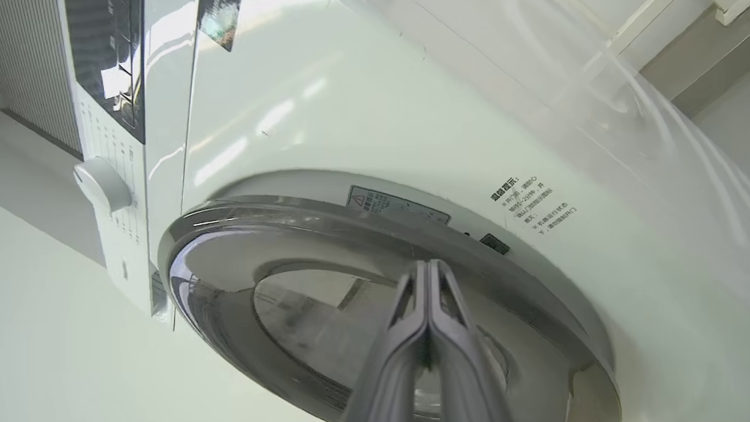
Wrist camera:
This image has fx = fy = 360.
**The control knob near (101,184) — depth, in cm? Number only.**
30.6

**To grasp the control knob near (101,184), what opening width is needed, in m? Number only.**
0.036

